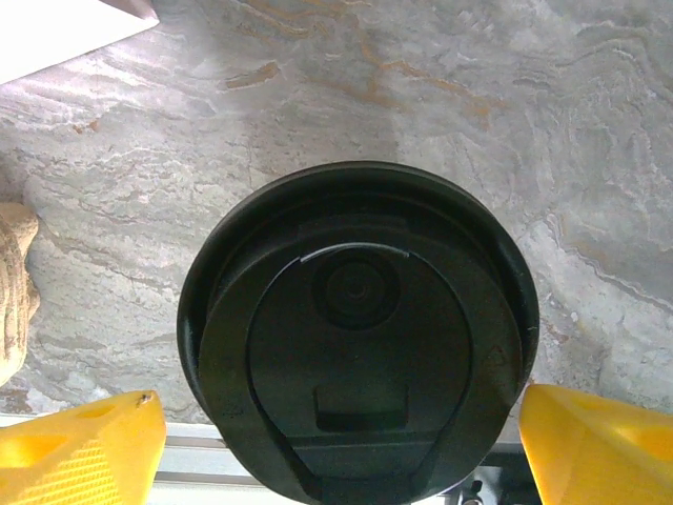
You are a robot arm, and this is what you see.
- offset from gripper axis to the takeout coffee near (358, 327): 3 mm to the right; 21 mm up
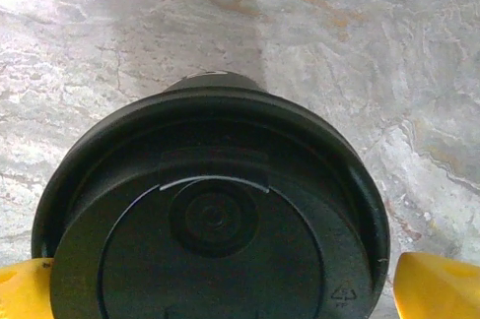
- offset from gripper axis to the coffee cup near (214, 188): 3 mm to the left; 28 mm up
